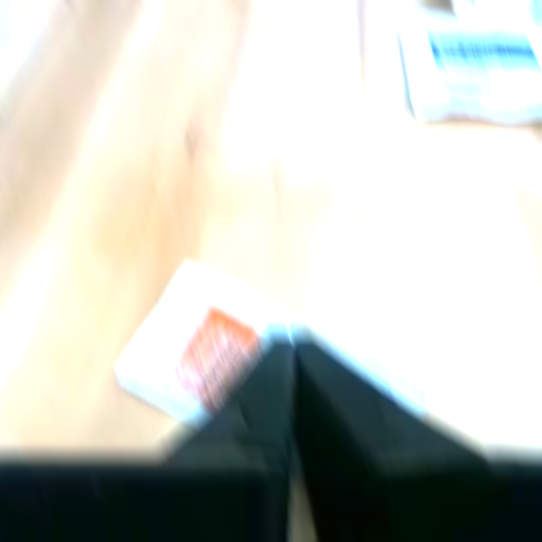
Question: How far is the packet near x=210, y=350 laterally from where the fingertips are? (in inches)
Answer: 0.7 inches left

